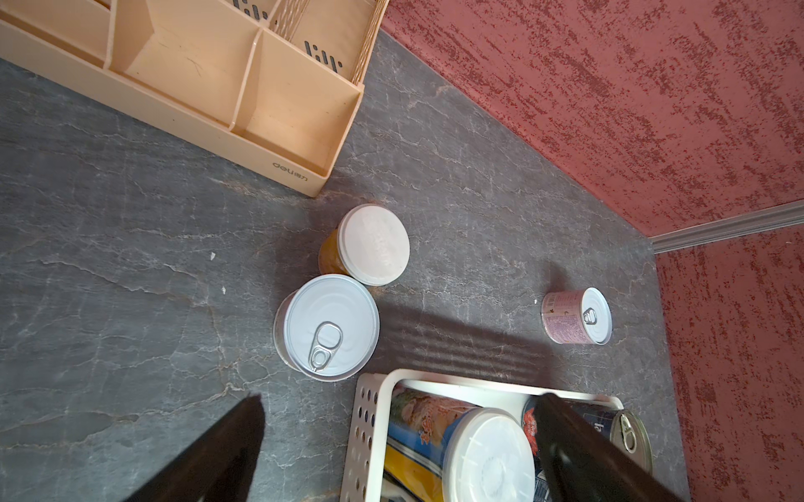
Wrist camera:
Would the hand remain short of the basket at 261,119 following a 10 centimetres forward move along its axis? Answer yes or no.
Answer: Yes
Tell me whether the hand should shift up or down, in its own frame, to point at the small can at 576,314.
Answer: Down
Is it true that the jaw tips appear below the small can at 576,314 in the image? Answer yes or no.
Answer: Yes
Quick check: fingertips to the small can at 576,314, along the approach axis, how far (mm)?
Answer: 251 millimetres
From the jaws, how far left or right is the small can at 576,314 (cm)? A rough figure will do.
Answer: 25 centimetres right
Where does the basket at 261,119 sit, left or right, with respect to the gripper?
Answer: Left
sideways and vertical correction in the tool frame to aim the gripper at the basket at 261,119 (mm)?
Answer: 137 millimetres left; 69 millimetres up
